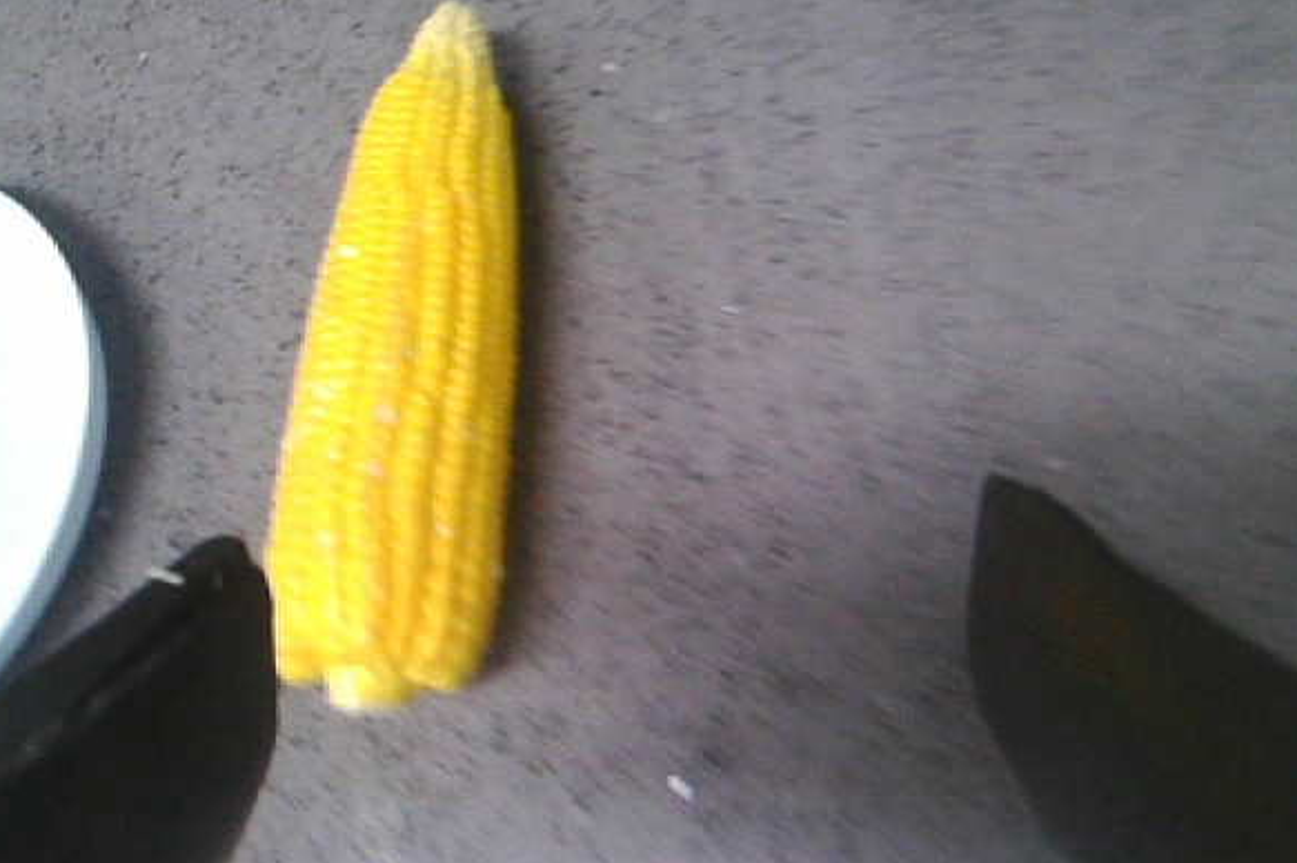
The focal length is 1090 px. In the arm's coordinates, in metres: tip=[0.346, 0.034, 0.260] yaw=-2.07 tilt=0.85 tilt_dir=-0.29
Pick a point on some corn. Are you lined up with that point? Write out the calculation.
Corn: at (394, 465)
Going straight down, the gripper lands at: (794, 739)
Offset right in the image ≈ -0.074 m
Offset up in the image ≈ 0.053 m
Image right, in the arm's axes = (cos(yaw), sin(yaw)) = (cos(-2.07), sin(-2.07)) = (-0.479, -0.878)
Image up, in the arm's axes = (-sin(yaw), cos(yaw)) = (0.878, -0.479)
Move = offset right × image right + offset up × image up = -0.074 × (-0.479, -0.878) + 0.053 × (0.878, -0.479) = (0.082, 0.040) m
Goal = tip + move = (0.346, 0.034) + (0.082, 0.040) = (0.428, 0.074) m
Length of the move = √(0.082² + 0.040²) = 0.091 m
Lined up (within 0.02 m)? 0.091 ≥ 0.02, so no
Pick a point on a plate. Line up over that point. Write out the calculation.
Plate: at (3, 377)
Going straight down, the gripper lands at: (794, 739)
Offset right in the image ≈ -0.217 m
Offset up in the image ≈ 0.106 m
Image right, in the arm's axes = (cos(yaw), sin(yaw)) = (cos(-2.07), sin(-2.07)) = (-0.479, -0.878)
Image up, in the arm's axes = (-sin(yaw), cos(yaw)) = (0.878, -0.479)
Move = offset right × image right + offset up × image up = -0.217 × (-0.479, -0.878) + 0.106 × (0.878, -0.479) = (0.197, 0.140) m
Goal = tip + move = (0.346, 0.034) + (0.197, 0.140) = (0.543, 0.174) m
Length of the move = √(0.197² + 0.140²) = 0.242 m
Lined up to begin with (within 0.02 m)? 0.242 ≥ 0.02, so no
